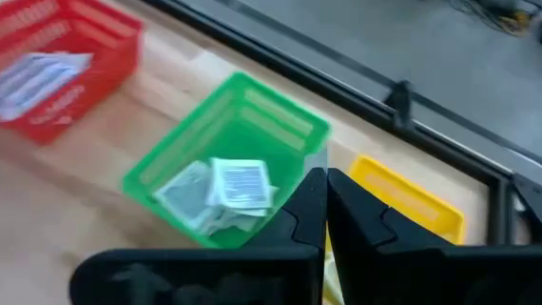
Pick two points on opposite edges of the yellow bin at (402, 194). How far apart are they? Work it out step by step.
True size ≈ 11.2 cm
Opposite edges: (352, 166), (464, 232)
Size in the image = √((464 − 352)² + (232 − 166)²) = 130 px
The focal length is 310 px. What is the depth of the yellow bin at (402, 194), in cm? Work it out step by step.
Depth = focal length × true size / size in the image = 310 × 11.2 / 130 = 26.7 cm
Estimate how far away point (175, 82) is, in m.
0.35
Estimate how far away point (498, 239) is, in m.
0.32
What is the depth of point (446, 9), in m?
2.37
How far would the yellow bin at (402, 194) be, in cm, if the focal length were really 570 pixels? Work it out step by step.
Depth = focal length × true size / size in the image = 570 × 11.2 / 130 = 49.1 cm
